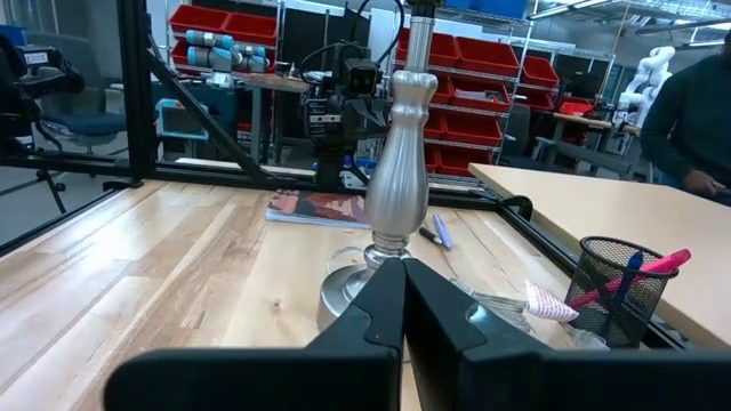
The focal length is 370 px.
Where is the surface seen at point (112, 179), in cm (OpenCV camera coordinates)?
(-48.3, -5.0, 69.1)

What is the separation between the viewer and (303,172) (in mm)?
828

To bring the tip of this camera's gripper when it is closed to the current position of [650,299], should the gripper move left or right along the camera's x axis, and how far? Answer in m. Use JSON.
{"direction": "right", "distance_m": 0.276}

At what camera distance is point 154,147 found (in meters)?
0.713

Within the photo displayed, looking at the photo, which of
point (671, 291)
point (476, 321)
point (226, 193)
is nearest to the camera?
point (476, 321)

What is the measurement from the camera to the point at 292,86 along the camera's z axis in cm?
243.9

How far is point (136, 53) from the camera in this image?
0.635m

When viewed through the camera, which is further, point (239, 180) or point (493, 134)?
point (493, 134)

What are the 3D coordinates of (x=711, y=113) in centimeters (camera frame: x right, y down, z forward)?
(139.0, -37.6, 147.6)

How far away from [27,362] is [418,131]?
1.189ft

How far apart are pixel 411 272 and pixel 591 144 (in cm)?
407.8

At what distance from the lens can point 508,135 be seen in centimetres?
375.9

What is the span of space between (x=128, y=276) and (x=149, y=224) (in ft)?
0.483

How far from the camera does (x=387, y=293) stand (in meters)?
0.079

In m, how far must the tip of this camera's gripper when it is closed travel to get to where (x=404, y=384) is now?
0.249

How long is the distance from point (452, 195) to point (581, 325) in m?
0.450

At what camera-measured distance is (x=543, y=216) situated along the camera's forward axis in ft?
2.512

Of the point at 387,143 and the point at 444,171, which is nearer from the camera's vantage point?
the point at 387,143

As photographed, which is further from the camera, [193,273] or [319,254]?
[319,254]

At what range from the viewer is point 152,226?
0.530 m

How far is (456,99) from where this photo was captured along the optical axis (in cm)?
352.1

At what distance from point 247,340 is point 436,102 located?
3472 mm

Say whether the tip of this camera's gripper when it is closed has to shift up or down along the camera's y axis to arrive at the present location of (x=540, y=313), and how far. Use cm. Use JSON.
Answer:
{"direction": "down", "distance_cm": 8.9}

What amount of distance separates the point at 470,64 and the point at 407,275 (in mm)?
3747

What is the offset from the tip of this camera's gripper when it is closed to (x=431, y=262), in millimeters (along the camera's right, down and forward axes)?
(81, 62, 424)

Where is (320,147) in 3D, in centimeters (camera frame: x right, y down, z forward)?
(-9.2, -11.4, 71.5)

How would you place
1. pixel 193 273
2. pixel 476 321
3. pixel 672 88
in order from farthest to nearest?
pixel 672 88 → pixel 193 273 → pixel 476 321
